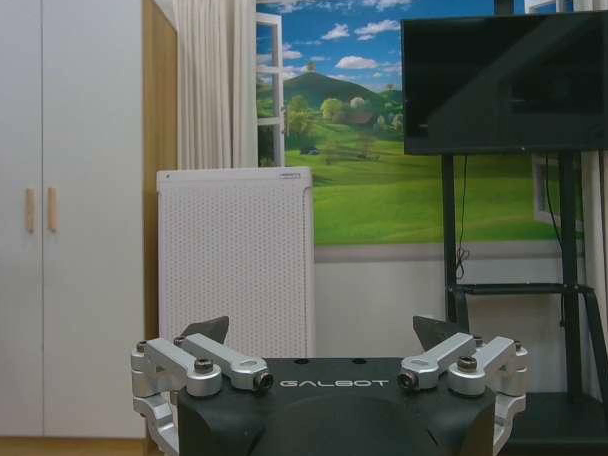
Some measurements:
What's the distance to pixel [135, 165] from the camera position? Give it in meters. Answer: Around 1.46 meters.
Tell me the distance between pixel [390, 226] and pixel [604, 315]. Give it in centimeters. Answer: Around 97 centimeters.
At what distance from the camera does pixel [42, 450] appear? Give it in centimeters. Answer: Around 147 centimeters.
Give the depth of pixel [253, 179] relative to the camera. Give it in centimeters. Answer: Around 139 centimeters.
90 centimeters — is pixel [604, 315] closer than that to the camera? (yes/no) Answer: No.
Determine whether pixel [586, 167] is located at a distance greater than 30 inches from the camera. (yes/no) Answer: Yes.
